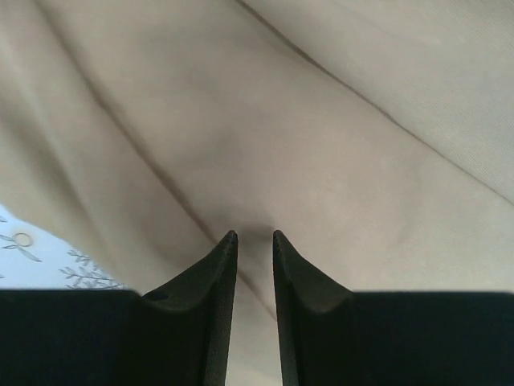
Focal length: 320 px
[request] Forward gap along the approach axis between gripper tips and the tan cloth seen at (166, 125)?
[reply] 2.9 cm in the pointing direction.
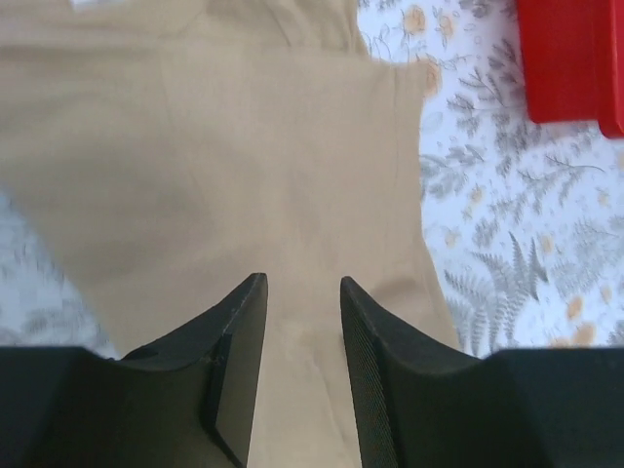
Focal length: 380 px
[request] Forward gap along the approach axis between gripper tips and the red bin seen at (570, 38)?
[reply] 18.3 cm in the pointing direction.
